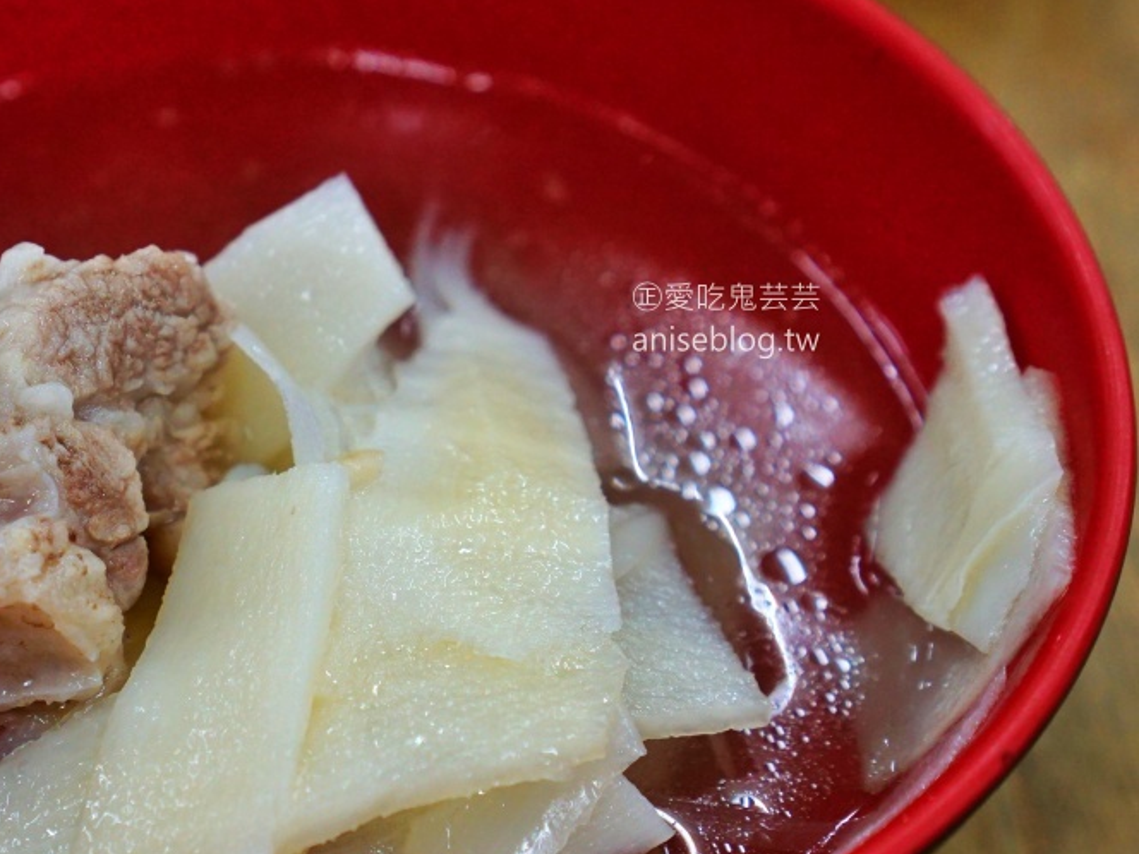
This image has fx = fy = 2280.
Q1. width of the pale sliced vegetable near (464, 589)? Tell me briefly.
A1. Just about 20 mm.

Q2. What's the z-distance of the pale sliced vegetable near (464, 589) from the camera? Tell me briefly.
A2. About 168 mm from the camera.

